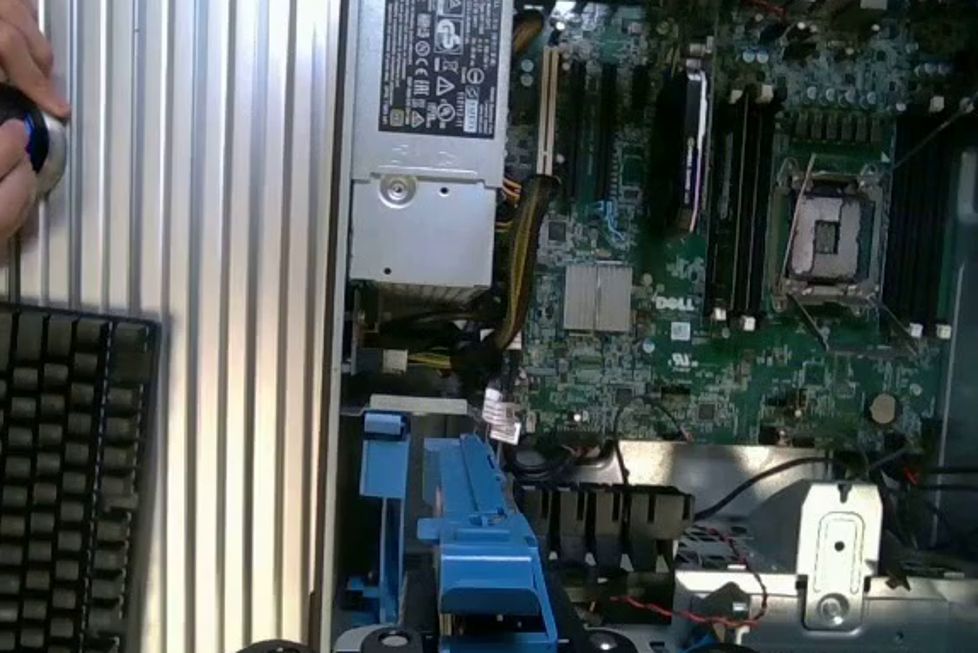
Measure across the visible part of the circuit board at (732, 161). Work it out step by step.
True span ≈ 29.0 cm
Edge pixels: (717, 441), (741, 6)
Span in the image = √((741 - 717)² + (441 - 6)²) = 436 px
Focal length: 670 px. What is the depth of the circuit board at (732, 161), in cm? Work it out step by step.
Depth = focal length × true span / span in the image = 670 × 29.0 / 436 = 44.6 cm
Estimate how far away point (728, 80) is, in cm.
43.9
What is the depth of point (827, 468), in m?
0.469
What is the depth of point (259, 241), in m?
0.461
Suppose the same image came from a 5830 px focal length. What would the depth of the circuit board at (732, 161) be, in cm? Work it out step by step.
Depth = focal length × true span / span in the image = 5830 × 29.0 / 436 = 387.8 cm
